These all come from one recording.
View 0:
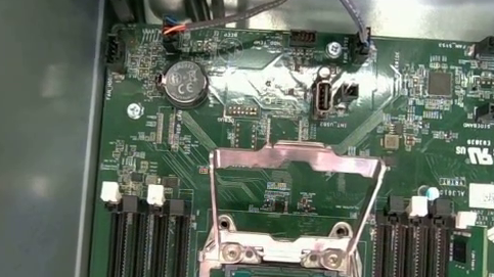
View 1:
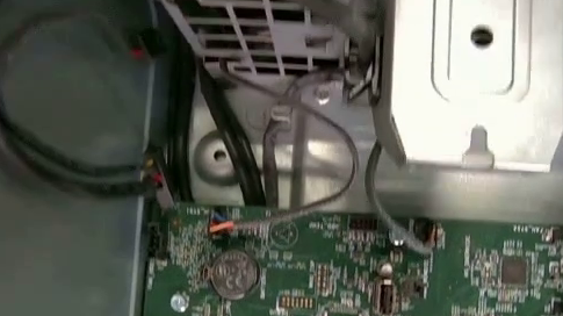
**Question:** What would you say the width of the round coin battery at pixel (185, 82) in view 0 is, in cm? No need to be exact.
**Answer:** 2cm

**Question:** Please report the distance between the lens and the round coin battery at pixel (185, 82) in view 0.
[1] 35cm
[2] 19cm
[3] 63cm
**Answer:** [2] 19cm

